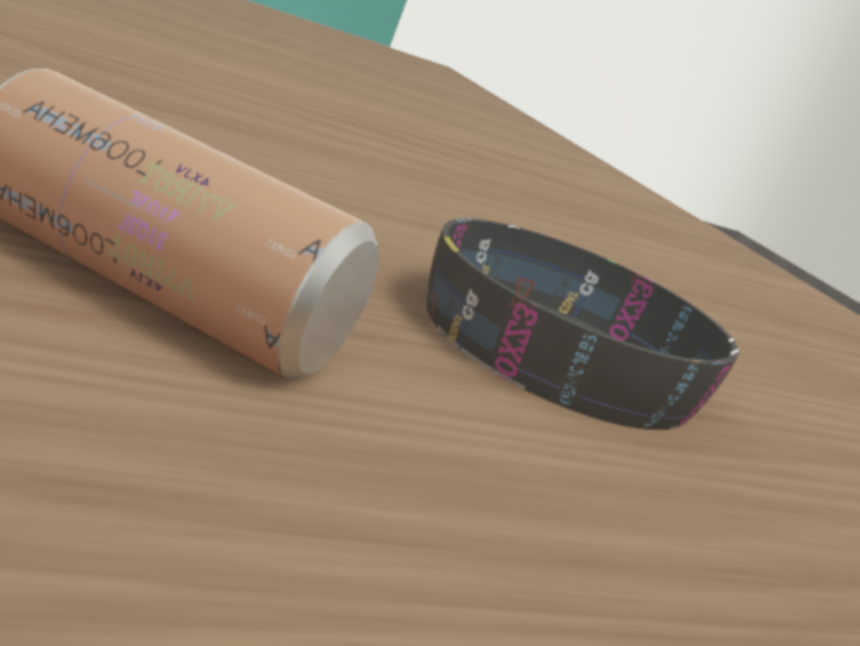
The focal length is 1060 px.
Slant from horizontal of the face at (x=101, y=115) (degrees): 23
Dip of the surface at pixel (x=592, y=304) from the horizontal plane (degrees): 77
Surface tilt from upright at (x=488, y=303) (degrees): 6
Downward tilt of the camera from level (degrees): 18
